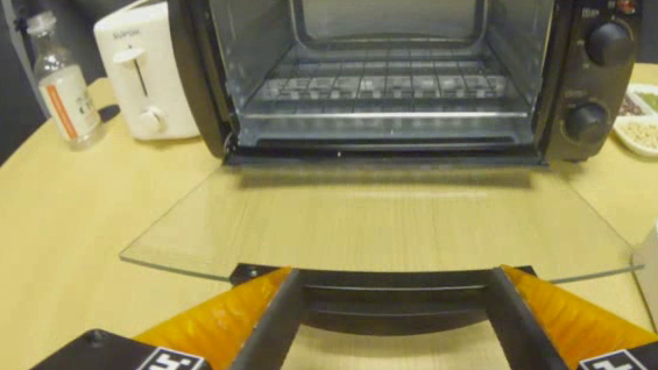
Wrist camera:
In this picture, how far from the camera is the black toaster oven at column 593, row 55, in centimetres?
19.3 cm.
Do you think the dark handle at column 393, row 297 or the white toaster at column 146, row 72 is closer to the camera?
The closer one is the dark handle.
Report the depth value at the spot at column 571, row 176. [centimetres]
Close to 28.1 cm.
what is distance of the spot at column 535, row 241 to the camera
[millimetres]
Approximately 237 mm.
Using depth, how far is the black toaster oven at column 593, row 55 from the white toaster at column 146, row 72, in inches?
I get 15.3 in.
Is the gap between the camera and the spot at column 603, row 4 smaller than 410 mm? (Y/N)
Y.
